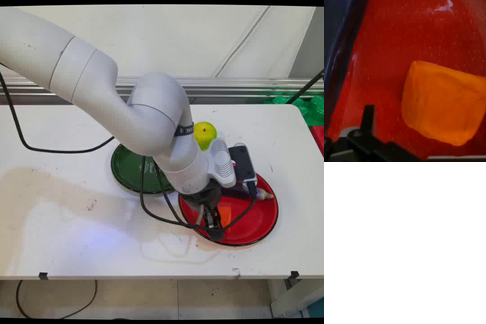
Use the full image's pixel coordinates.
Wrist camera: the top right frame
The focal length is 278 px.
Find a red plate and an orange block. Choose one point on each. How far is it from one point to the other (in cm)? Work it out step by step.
Red plate: pixel (422, 13), depth: about 24.9 cm
Orange block: pixel (445, 102), depth: about 18.0 cm
Difference in the image plane: about 7.0 cm
Depth difference = 24.9 - 18.0 = 6.9 cm
Distance = sqrt(difference in the image plane^2 + depth difference^2) = sqrt(7.0^2 + 6.9^2) = 9.8 cm
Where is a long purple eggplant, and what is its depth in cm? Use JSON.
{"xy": [325, 68], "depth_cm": 21.9}
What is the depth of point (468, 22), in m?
0.24
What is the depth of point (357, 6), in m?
0.23
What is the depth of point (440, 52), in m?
0.24
